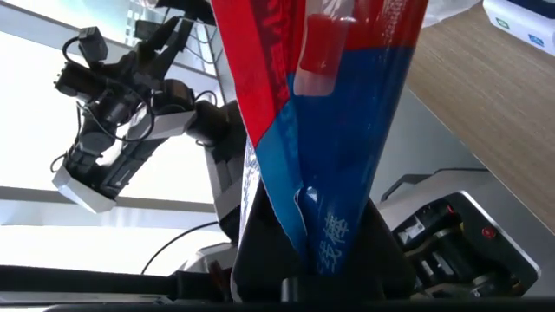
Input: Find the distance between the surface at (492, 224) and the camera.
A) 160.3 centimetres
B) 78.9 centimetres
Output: B)
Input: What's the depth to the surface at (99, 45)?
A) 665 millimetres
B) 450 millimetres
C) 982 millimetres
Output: B)
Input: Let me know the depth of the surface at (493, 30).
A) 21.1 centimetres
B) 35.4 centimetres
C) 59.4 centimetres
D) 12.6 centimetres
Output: B)
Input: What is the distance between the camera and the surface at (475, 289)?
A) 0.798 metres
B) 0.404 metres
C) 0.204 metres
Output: A)
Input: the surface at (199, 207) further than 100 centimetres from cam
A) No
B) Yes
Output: B)
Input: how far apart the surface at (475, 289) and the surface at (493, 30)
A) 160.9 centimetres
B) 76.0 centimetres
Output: B)
